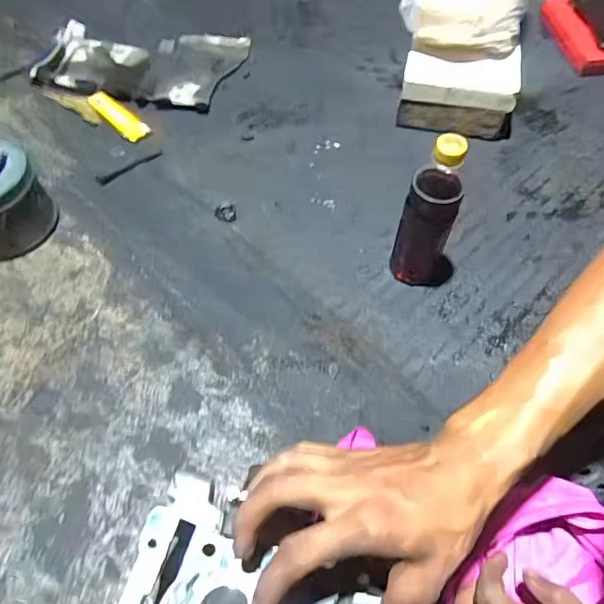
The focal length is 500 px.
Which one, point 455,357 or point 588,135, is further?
point 588,135

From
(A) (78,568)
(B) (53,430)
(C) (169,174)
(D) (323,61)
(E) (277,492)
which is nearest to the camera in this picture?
(E) (277,492)

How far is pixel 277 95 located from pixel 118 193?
306 mm

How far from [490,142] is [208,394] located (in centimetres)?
54.4

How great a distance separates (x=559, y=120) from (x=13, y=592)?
0.871 meters

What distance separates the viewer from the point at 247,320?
1.809ft

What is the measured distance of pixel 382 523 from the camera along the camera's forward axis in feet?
0.867

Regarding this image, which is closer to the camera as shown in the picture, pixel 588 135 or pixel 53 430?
pixel 53 430

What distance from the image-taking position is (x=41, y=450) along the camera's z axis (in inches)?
17.92

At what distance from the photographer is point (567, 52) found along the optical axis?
0.820 m

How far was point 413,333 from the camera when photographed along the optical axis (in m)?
0.573

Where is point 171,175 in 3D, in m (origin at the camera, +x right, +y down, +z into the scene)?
(-0.182, -0.176, 0.696)

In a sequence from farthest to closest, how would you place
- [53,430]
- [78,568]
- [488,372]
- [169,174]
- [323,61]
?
1. [323,61]
2. [169,174]
3. [488,372]
4. [53,430]
5. [78,568]

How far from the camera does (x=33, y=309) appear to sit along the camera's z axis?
21.37 inches

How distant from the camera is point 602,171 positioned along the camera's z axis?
70.2 cm

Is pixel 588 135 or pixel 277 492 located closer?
pixel 277 492

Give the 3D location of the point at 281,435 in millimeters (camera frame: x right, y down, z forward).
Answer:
(-19, 124, 465)

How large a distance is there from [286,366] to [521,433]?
0.262 m

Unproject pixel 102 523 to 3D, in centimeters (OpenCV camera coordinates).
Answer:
(-16.8, 18.6, 42.0)

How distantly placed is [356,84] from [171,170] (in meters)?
0.333

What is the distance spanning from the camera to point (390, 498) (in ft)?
0.897

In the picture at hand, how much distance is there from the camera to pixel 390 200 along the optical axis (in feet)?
2.221

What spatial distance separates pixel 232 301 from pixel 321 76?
448 millimetres
